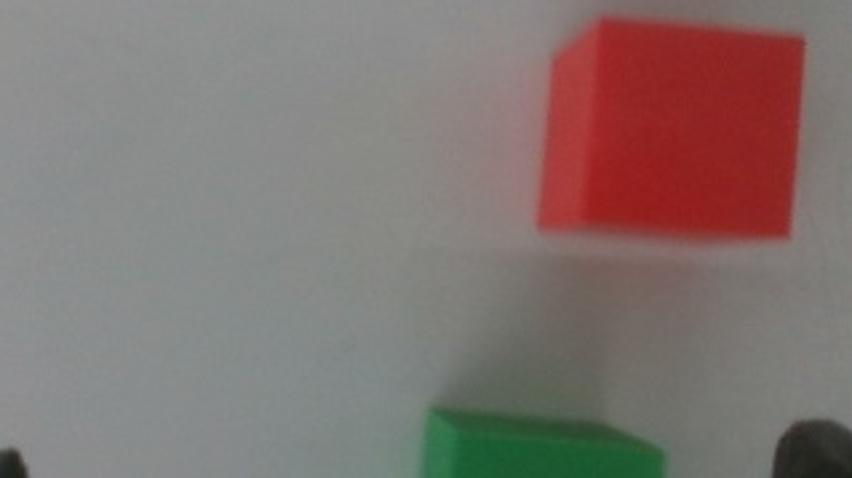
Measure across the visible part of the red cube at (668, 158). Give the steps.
True span ~ 5.1 cm
Edges: (662, 239), (679, 21)
Apparent span = sqrt((679 - 662)**2 + (239 - 21)**2) = 219 px
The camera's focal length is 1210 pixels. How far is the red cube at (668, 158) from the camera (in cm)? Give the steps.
Depth = focal length * true span / apparent span = 1210 * 5.1 / 219 = 28.2 cm
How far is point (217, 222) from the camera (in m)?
0.324
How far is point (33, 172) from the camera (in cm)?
32.1
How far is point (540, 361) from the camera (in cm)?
32.8
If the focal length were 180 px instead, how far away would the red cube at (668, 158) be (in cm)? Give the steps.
Depth = focal length * true span / apparent span = 180 * 5.1 / 219 = 4.2 cm
